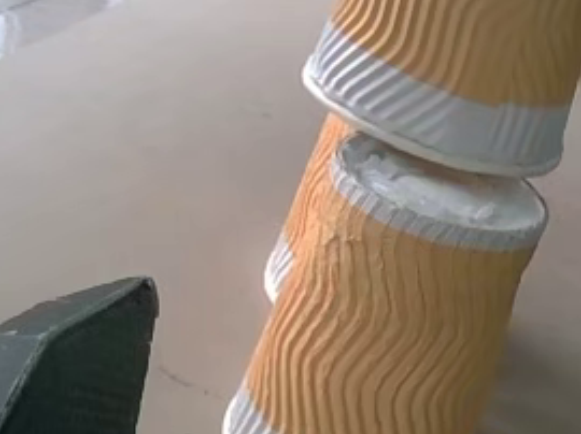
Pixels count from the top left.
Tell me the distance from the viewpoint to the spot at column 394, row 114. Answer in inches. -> 7.2 in
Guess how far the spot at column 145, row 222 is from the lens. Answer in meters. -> 0.318 m
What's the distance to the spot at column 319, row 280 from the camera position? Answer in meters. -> 0.194 m
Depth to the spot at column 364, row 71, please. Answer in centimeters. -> 18.5 cm
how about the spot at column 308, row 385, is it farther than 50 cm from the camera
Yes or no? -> no
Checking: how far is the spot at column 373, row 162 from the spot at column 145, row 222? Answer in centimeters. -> 13.8 cm
